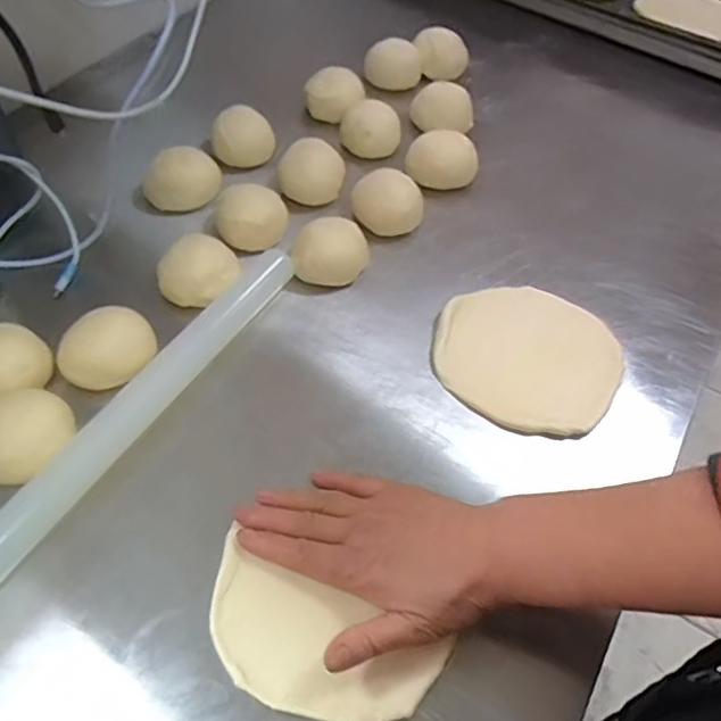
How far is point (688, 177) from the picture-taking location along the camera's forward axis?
656 millimetres

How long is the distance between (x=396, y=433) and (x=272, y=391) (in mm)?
102

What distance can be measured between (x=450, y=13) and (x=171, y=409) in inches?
28.62

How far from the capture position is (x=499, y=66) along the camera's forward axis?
762mm

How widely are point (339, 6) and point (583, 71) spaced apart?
14.79 inches

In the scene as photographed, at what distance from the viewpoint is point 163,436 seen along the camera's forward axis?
46.1cm

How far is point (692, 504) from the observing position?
308 mm

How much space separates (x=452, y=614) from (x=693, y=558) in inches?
5.01

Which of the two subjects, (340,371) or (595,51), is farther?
(595,51)

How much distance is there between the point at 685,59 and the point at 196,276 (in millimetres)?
669

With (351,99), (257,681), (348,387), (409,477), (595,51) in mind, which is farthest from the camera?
(595,51)

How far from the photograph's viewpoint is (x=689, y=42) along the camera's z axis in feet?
2.473

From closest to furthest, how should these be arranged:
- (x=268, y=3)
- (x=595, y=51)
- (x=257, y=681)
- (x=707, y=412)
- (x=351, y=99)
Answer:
(x=257, y=681) < (x=351, y=99) < (x=595, y=51) < (x=268, y=3) < (x=707, y=412)

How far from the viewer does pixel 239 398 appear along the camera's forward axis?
1.582ft

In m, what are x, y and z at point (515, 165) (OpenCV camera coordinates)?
(0.158, -0.198, 0.644)

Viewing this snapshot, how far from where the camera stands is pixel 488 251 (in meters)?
0.591

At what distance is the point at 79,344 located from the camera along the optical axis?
0.459 metres

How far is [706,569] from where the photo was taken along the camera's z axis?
0.296 m

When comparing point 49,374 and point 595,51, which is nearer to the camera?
point 49,374

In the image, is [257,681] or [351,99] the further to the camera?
[351,99]

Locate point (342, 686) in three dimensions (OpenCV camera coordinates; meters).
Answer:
(-0.010, 0.186, 0.361)

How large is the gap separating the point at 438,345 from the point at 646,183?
0.320 metres

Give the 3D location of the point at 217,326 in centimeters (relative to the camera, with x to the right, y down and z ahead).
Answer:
(-11.3, -2.7, 50.2)
